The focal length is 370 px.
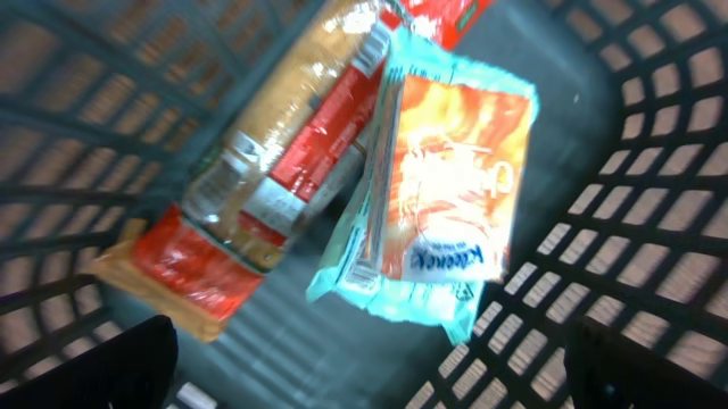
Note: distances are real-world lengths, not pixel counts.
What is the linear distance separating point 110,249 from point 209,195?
6.8 cm

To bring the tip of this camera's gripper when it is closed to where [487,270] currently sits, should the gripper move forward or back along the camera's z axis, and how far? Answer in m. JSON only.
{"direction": "forward", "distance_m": 0.045}

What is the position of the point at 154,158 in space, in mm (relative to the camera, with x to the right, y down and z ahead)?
(-128, -28, 222)

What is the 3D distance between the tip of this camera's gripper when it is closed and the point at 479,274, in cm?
6.3

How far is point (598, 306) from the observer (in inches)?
7.67

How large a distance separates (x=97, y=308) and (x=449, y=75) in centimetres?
25.1

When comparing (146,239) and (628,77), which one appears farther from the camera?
(628,77)

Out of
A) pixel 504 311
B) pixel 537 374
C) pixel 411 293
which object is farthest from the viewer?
pixel 504 311

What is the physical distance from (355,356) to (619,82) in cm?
27.9

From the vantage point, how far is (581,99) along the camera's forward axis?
0.281 m

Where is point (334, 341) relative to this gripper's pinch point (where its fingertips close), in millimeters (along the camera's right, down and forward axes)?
(-22, 67, 177)

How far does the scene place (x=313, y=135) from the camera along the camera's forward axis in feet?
0.723

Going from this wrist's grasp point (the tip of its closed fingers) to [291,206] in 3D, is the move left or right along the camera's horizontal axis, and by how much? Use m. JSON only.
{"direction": "left", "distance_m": 0.043}

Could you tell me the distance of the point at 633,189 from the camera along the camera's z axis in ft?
0.757

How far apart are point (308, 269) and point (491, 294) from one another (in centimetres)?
13.4

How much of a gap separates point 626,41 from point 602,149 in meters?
0.074

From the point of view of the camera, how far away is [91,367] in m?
0.068

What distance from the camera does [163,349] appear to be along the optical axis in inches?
3.53

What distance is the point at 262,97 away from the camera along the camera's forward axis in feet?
0.746

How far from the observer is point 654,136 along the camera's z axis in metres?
0.239

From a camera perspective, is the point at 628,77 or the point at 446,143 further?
the point at 628,77

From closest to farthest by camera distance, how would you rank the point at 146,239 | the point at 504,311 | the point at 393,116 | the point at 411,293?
the point at 393,116 → the point at 411,293 → the point at 146,239 → the point at 504,311

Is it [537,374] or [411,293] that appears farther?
[537,374]

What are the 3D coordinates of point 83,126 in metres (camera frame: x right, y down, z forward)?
(-0.124, -0.035, 0.161)

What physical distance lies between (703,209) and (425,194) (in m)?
0.156

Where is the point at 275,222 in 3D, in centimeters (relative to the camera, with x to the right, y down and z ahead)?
(-5.4, 1.0, 22.3)

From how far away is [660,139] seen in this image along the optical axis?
23.4 centimetres
